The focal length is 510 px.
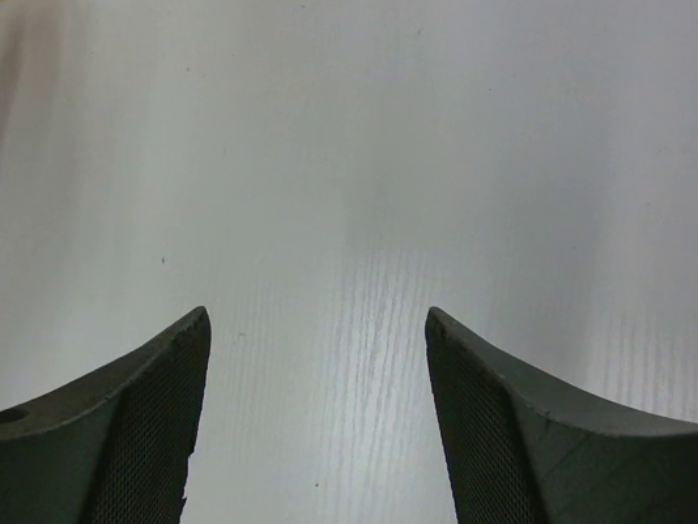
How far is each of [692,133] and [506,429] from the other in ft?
0.687

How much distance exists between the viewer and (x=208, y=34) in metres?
0.347

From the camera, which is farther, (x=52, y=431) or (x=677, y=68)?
(x=677, y=68)

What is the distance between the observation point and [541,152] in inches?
10.03

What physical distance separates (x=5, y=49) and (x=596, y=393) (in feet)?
1.777

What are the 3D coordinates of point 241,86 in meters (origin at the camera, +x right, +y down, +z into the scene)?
(-0.072, -0.116, 0.333)

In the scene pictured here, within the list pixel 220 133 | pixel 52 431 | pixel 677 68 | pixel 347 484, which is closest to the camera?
pixel 52 431

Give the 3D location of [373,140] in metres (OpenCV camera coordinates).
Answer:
(0.013, -0.070, 0.291)

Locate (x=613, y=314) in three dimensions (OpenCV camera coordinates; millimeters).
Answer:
(120, 24, 237)

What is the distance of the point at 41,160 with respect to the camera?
0.412m

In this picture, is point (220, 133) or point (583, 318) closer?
point (583, 318)

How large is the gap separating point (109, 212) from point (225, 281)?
4.83 inches

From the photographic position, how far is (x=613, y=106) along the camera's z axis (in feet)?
0.798

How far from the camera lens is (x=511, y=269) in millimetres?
256

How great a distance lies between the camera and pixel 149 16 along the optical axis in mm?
373

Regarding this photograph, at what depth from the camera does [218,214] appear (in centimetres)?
33.1

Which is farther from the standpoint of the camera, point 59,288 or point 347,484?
point 59,288

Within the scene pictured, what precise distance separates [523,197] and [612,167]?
1.61 inches

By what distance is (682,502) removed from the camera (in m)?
0.050

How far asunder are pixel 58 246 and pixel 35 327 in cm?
6.8

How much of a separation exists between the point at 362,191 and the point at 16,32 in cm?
38.6

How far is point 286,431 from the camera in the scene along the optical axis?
300 mm

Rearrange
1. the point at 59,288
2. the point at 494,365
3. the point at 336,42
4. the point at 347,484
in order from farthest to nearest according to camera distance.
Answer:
the point at 59,288
the point at 336,42
the point at 347,484
the point at 494,365
